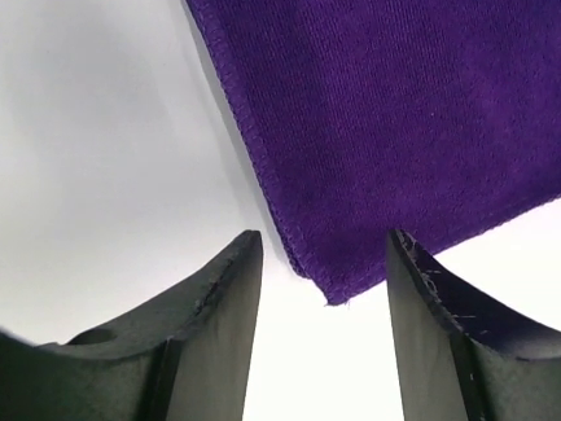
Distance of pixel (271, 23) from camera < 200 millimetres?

Yes.

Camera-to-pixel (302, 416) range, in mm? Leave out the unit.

235

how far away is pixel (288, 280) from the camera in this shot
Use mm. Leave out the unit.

207

